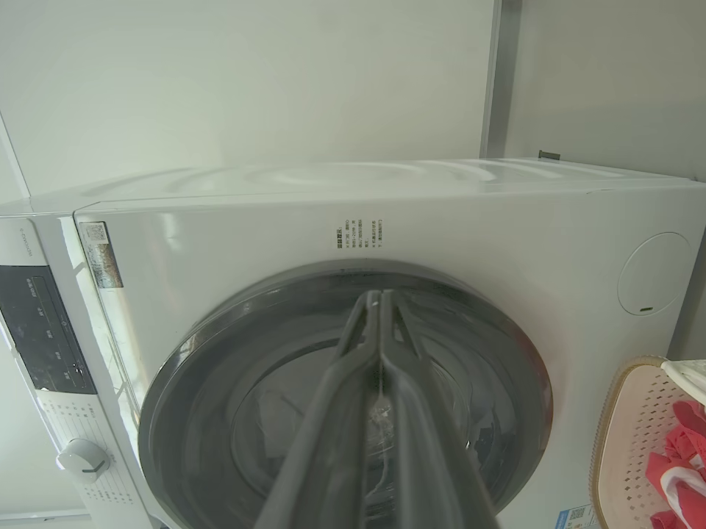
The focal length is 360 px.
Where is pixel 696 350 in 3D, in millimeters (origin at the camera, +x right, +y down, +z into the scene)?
(479, 117, 435)

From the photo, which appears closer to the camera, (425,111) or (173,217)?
(173,217)

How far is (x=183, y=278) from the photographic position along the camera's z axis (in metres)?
0.394

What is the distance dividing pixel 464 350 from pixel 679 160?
426mm

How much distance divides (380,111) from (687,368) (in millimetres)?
814

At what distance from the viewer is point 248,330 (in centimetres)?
38.3

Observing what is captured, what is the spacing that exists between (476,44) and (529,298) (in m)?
0.738

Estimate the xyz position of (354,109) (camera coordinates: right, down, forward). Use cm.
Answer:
(0.7, -37.6, 91.2)

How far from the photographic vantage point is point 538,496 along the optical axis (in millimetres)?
520

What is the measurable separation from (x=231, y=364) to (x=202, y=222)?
15.2 centimetres

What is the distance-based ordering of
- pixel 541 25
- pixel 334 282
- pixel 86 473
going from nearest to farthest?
pixel 334 282 → pixel 86 473 → pixel 541 25

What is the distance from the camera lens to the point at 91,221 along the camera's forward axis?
37.7 centimetres

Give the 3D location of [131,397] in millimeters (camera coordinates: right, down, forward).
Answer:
(-264, 159, 448)

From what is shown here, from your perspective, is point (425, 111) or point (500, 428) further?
point (425, 111)

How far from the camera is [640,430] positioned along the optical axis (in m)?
0.412

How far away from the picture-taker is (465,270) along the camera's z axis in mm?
399

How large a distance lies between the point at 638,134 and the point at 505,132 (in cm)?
48.0

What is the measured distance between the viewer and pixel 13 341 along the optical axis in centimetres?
47.0

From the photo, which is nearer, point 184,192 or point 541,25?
point 184,192

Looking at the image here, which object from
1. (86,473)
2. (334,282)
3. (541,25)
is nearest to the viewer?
(334,282)

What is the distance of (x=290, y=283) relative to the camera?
1.198 ft

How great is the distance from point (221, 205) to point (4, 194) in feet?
2.898

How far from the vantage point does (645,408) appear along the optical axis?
0.398 metres
